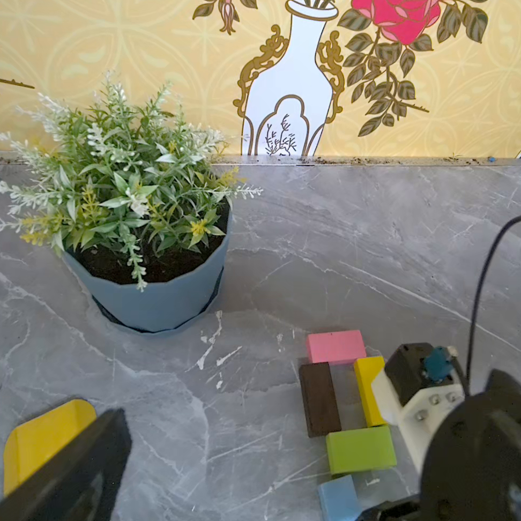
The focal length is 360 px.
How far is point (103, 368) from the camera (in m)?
0.334
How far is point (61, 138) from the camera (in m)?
0.236
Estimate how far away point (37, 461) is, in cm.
27.3
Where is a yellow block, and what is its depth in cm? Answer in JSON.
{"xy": [366, 365], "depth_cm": 37.2}
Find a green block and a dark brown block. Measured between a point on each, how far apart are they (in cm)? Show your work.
Green block: at (359, 450), depth ≈ 32.3 cm
Dark brown block: at (317, 381), depth ≈ 35.2 cm
Gap in the image plane ≈ 5.9 cm
Depth gap = 35.2 − 32.3 = 2.9 cm
Distance = √(gap in the image plane² + depth gap²) = √(5.9² + 2.9²) = 6.6 cm
